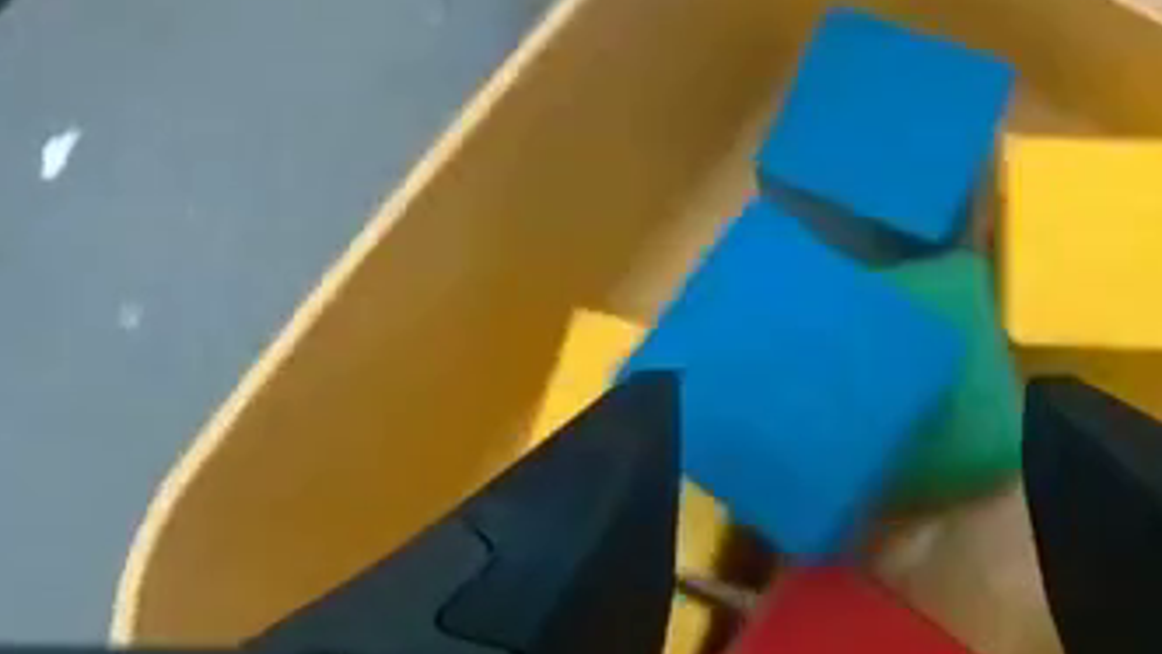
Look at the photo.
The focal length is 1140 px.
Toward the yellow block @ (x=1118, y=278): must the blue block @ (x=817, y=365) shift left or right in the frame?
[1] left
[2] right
[2]
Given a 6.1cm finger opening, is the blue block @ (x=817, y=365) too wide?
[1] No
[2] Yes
[1]
